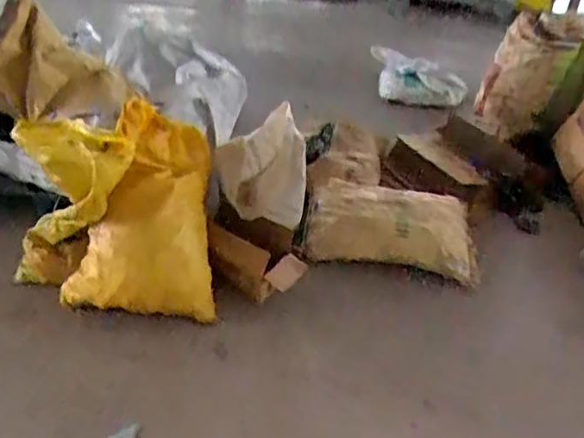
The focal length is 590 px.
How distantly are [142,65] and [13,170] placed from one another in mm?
602

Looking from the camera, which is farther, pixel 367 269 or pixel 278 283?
pixel 367 269

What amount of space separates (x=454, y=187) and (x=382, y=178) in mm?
455

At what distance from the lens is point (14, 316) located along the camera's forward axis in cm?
192.5

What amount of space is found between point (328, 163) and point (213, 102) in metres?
0.51

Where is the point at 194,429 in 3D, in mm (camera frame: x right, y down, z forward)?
(-318, 689, 1927)

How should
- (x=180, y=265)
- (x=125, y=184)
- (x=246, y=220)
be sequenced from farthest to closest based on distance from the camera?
(x=246, y=220), (x=180, y=265), (x=125, y=184)

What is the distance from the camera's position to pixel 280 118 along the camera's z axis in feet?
6.41

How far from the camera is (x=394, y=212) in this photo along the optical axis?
7.154 ft

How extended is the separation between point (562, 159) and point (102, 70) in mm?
1878

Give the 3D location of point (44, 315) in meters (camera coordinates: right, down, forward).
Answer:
(-0.811, 0.315, 1.924)

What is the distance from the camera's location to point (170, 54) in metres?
2.38

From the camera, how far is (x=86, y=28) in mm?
2430

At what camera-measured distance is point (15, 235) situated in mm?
2046

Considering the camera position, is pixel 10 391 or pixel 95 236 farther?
pixel 10 391

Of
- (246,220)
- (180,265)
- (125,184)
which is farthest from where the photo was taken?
(246,220)

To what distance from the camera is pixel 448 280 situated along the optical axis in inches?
87.42

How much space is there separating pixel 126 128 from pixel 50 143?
0.25 meters

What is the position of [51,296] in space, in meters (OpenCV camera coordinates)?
(-0.784, 0.252, 1.915)

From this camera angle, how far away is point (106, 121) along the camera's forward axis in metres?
2.04

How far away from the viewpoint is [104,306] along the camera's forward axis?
5.889 feet

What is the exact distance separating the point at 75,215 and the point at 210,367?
2.053 ft

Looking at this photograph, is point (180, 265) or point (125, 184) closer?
point (125, 184)
